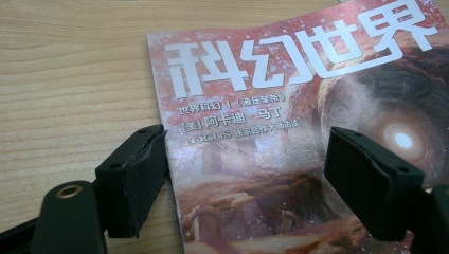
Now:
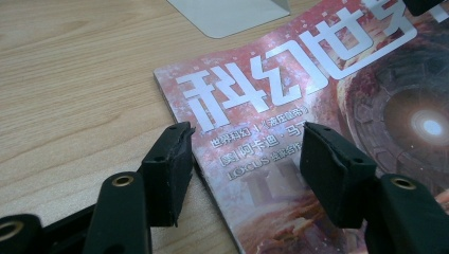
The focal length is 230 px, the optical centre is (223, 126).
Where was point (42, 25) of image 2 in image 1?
out of view
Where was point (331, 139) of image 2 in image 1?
on the gripper
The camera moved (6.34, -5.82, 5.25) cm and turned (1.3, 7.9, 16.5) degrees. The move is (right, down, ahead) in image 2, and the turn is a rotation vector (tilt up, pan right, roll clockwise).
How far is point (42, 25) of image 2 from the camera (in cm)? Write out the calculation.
Same point in image 1: out of view, so can't triangulate
Depth: about 15.5 cm
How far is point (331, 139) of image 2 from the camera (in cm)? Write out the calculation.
Same point in image 1: it moves with the camera, so can't triangulate
Depth: about 7.7 cm
